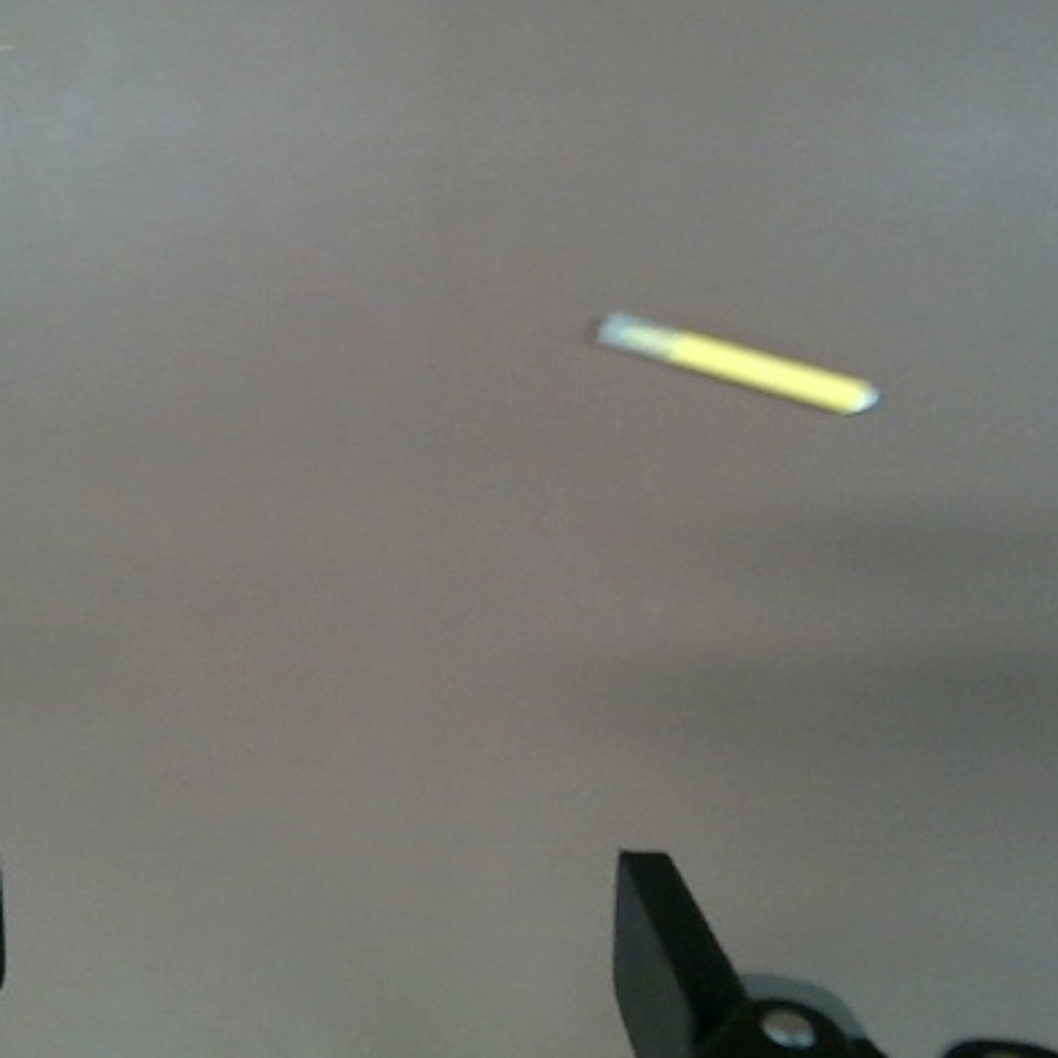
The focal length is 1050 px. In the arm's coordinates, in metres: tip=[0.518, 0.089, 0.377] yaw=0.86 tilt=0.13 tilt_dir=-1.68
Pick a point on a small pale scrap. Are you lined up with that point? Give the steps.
Small pale scrap: at (695, 354)
Going straight down, the gripper lands at: (440, 469)
Gap right in the picture ≈ 0.126 m
Gap up in the picture ≈ 0.059 m
Picture right, in the arm's axes = (cos(yaw), sin(yaw)) = (cos(0.86), sin(0.86)) = (0.652, 0.758)
Picture up, in the arm's axes = (-sin(yaw), cos(yaw)) = (-0.758, 0.652)
Move = gap right × picture right + gap up × picture up = 0.126 × (0.652, 0.758) + 0.059 × (-0.758, 0.652) = (0.037, 0.134) m
Goal = tip + move = (0.518, 0.089) + (0.037, 0.134) = (0.555, 0.223) m
Distance to move = √(0.037² + 0.134²) = 0.139 m
Lined up (within 0.02 m)? 0.139 ≥ 0.02, so no
